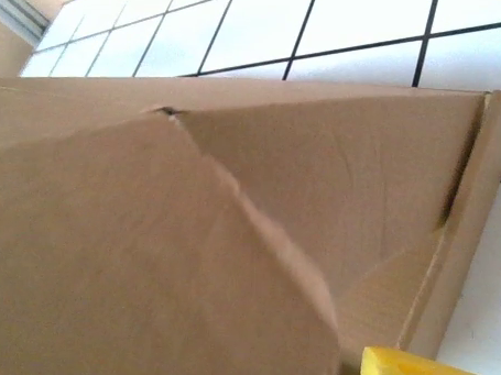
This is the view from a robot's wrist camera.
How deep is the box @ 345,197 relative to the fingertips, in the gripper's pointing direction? Approx. 2.8cm
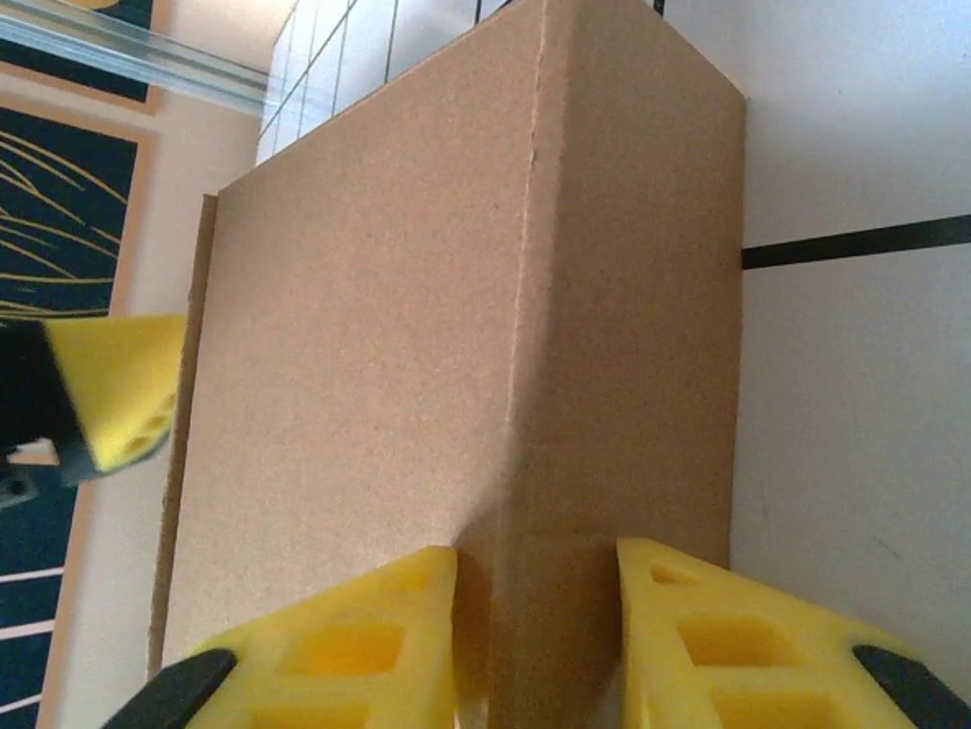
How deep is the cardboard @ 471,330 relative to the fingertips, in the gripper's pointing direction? Approx. 1.7cm
